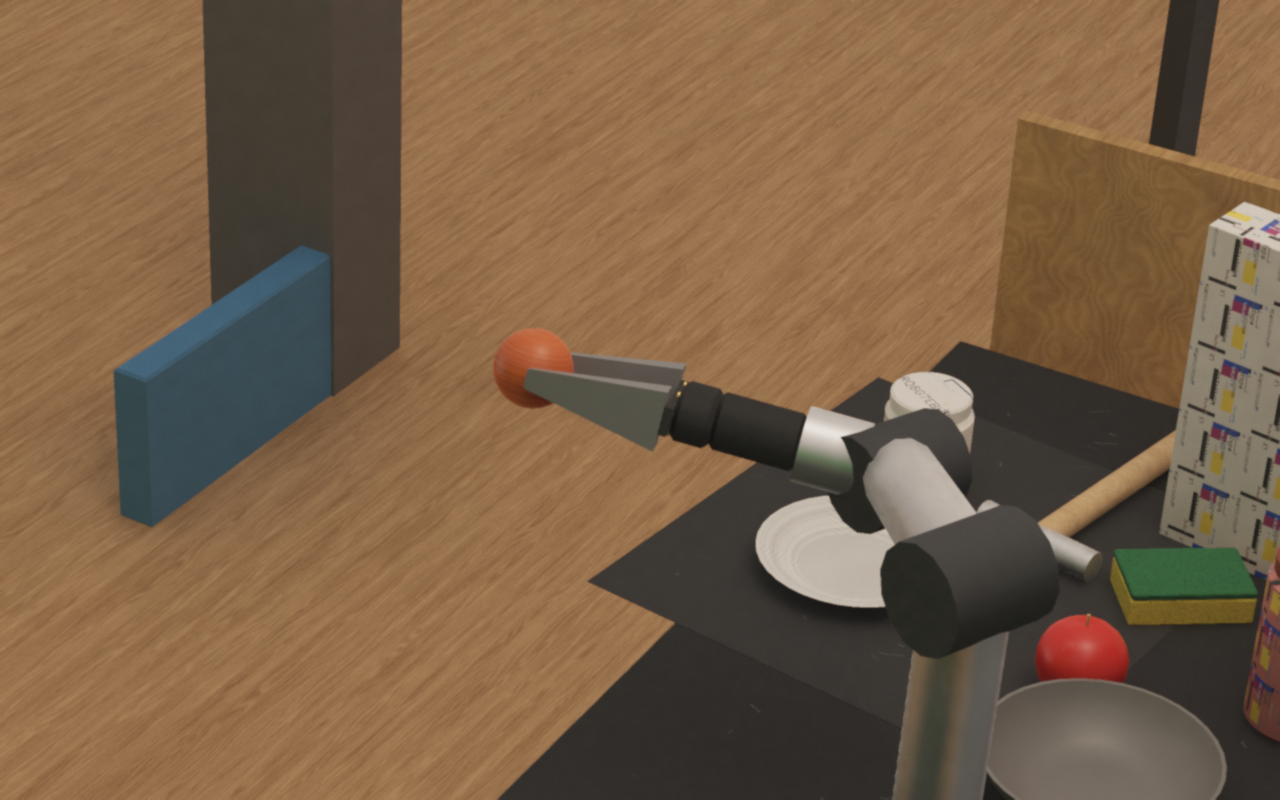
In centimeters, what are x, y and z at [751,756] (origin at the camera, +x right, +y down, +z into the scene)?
(8.3, 26.4, 223.0)

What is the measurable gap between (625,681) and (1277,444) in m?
0.560

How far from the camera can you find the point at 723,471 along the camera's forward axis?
416.0 cm

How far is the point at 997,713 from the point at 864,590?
0.222 metres

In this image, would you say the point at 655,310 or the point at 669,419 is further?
the point at 655,310

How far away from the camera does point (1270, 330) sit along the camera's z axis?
2367 mm

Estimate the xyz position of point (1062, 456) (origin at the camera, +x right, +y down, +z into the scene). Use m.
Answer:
(0.367, 0.049, 2.615)

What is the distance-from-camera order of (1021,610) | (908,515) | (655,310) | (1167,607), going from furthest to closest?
(655,310) → (1167,607) → (908,515) → (1021,610)

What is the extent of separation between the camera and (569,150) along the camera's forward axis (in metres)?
4.996

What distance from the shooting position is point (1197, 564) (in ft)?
7.953

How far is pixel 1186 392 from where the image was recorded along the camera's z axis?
8.014 feet

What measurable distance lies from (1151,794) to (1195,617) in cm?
23.5

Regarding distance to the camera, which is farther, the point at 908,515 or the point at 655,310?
the point at 655,310

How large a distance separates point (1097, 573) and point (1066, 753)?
250 millimetres

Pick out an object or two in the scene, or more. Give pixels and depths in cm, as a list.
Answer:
- sponge (1183,586): 239.6 cm

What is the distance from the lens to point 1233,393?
241.3 centimetres

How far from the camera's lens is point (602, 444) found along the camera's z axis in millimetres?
4205

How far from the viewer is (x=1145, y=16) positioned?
18.347ft
